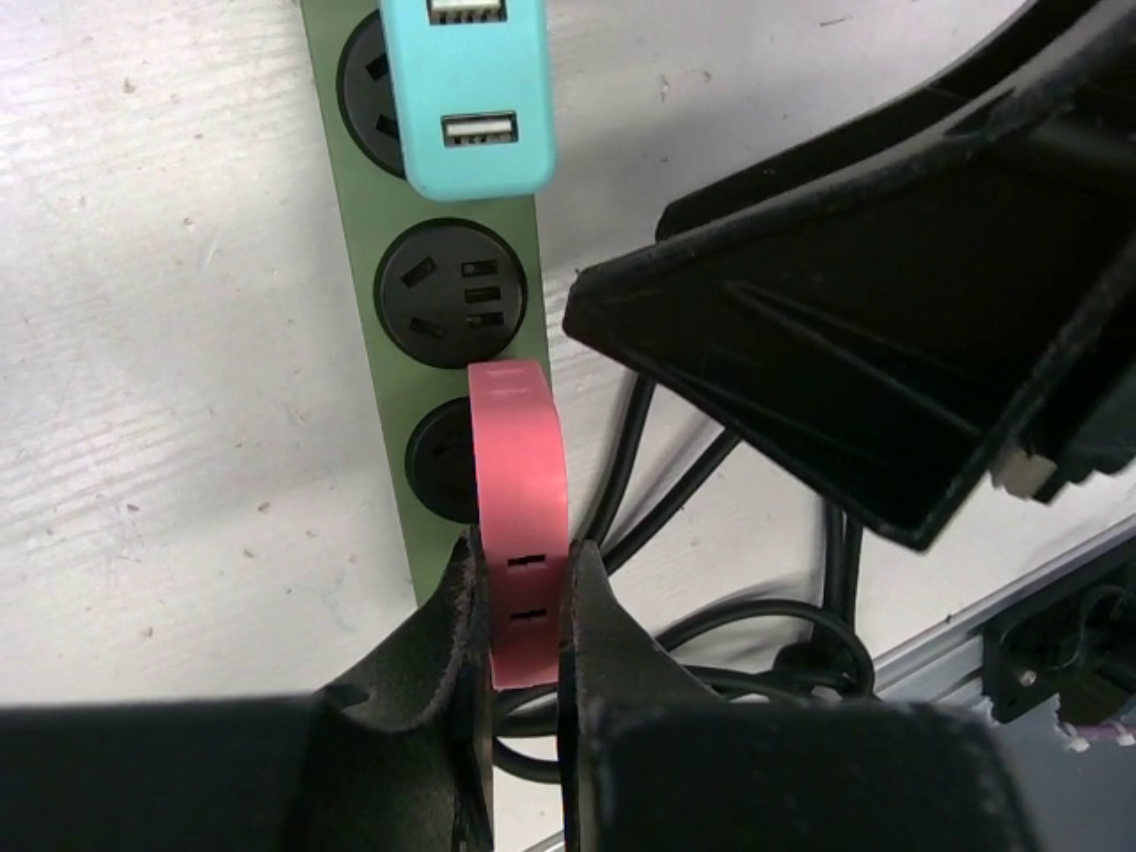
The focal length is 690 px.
I'm about to grab the pink-red plug. How wide is it? No need to be exact. Spell it out.
=> Sixteen millimetres.
Please tell me how long the pink-red plug is. No need to be exact. Spell it out.
=> Sixty-seven millimetres.
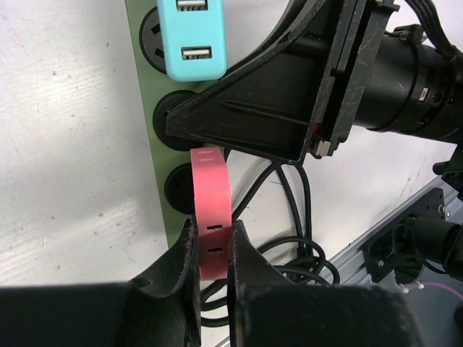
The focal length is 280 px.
I'm about to grab the pink plug. How wide is it? No need to be exact. Spell it out.
=> Sixteen millimetres.
Please tell me how long the pink plug is. No need to be exact. Spell it out.
=> Sixty-seven millimetres.
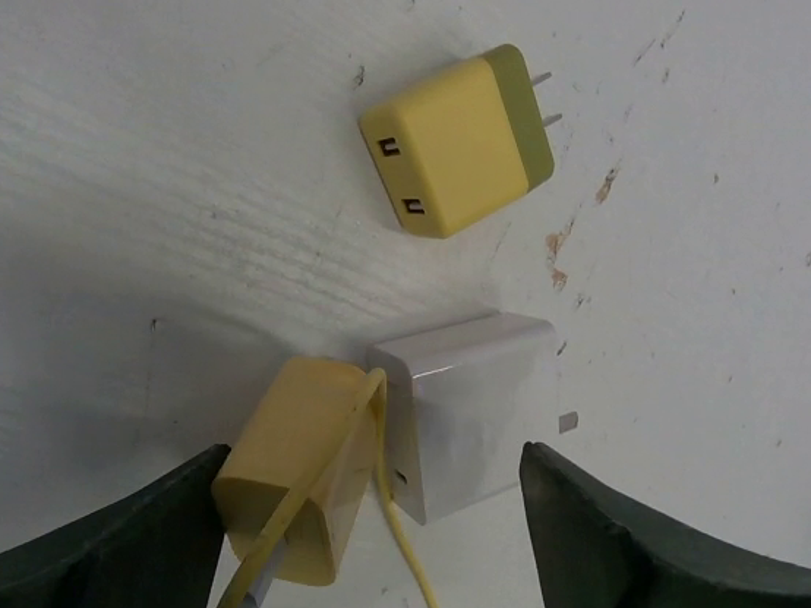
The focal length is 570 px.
I'm about to grab the yellow-and-olive charger. How wide is it? No need to be exact. Spell it out.
=> Fifty millimetres.
